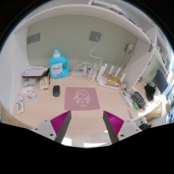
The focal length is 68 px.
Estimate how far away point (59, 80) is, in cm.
59.9
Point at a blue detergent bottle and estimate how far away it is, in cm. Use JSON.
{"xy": [57, 66], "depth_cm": 51.2}
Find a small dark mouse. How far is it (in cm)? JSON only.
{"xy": [55, 90], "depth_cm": 48.8}
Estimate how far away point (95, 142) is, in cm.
90.4
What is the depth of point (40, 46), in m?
0.438
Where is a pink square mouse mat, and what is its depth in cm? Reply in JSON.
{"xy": [81, 98], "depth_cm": 51.7}
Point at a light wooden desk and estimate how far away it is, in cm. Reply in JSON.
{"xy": [46, 105], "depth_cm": 41.4}
